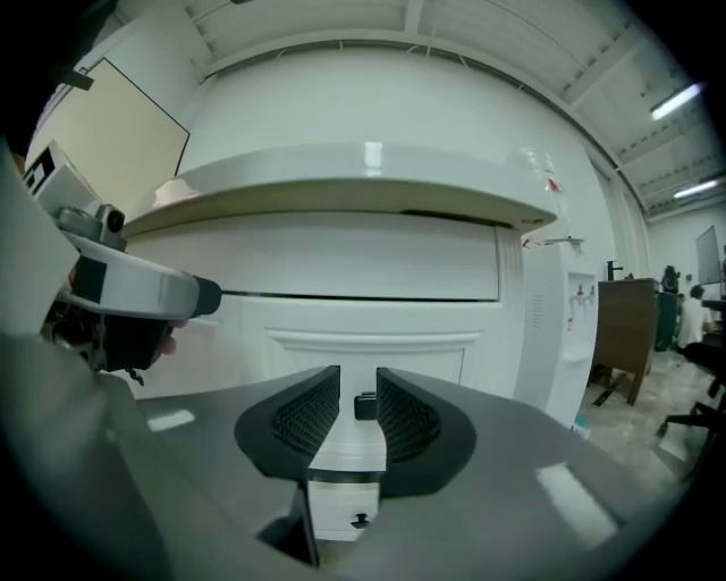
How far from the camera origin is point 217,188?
0.398 ft

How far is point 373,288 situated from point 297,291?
0.076 meters

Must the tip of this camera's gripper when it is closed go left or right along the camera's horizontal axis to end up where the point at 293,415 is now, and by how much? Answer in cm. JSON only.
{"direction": "left", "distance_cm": 2.6}

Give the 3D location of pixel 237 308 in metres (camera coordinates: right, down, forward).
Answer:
(-0.134, 0.023, 0.159)

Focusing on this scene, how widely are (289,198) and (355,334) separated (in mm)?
145

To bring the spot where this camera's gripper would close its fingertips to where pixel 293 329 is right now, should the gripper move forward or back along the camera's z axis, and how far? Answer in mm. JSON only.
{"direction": "forward", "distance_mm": 52}

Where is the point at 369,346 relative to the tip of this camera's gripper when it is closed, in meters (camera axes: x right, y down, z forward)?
(0.013, 0.005, 0.054)

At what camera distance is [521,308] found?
173mm

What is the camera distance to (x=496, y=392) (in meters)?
0.165

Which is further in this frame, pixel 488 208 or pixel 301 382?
pixel 488 208

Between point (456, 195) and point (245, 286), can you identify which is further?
point (245, 286)

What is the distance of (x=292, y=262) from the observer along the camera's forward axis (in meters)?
0.167

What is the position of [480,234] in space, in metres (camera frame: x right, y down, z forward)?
(0.140, -0.063, 0.177)

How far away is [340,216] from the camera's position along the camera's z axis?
17.1 cm

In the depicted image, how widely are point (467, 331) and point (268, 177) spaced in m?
0.244

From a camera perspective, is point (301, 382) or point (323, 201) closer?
point (301, 382)

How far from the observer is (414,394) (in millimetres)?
72

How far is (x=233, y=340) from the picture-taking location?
0.157 m

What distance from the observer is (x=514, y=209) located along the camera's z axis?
137 mm

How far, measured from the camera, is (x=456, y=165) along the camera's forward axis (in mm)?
124

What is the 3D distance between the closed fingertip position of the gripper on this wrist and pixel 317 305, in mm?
74

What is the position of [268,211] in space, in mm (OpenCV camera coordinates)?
(-104, -83, 166)

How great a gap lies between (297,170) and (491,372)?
294 millimetres

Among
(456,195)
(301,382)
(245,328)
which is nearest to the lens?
(301,382)

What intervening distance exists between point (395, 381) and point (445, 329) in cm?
10.0

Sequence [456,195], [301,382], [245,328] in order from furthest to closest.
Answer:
[245,328]
[456,195]
[301,382]

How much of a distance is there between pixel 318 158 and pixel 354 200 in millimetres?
50
